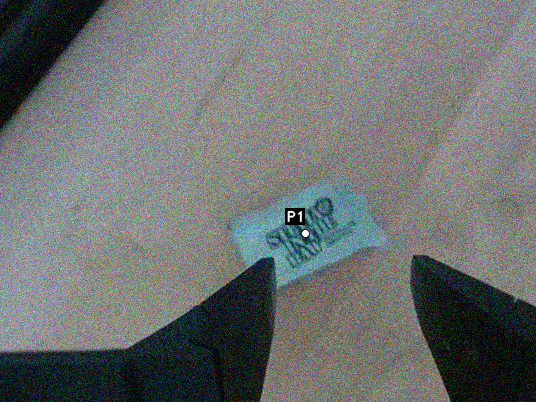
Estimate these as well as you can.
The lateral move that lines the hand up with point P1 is 1 centimetre left.
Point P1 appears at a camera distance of 14 centimetres.
